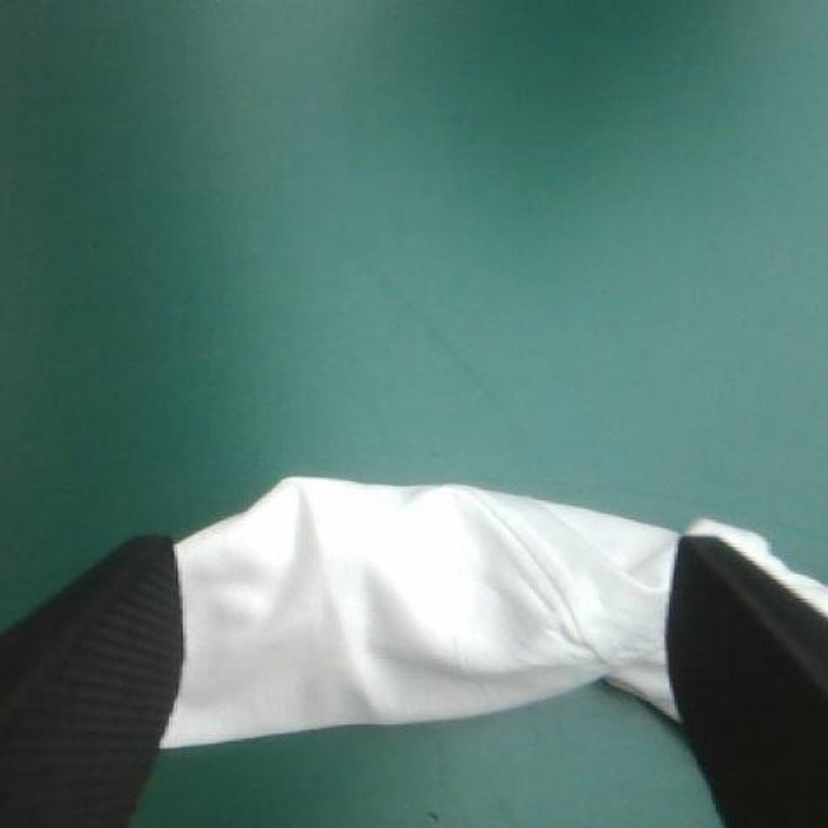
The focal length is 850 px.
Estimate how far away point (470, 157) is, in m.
0.384
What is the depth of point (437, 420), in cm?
34.3
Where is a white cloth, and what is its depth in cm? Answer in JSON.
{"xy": [345, 602], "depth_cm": 31.6}
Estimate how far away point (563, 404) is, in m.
0.353
